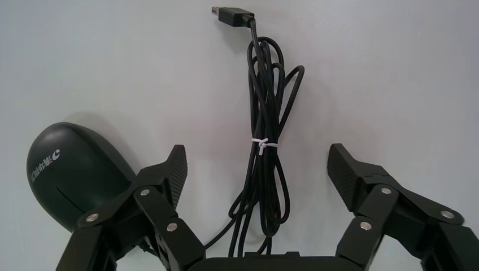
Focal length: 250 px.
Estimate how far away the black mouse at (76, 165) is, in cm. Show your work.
Real span: about 6.5 cm
Opposite edges: (35, 197), (108, 142)
Span in pixels = sqrt((108 - 35)^2 + (197 - 142)^2) = 91 px
Distance = focal length * real span / span in pixels = 250 * 6.5 / 91 = 17.9 cm
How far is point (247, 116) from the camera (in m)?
0.171
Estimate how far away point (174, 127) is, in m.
0.183
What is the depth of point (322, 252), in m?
0.165
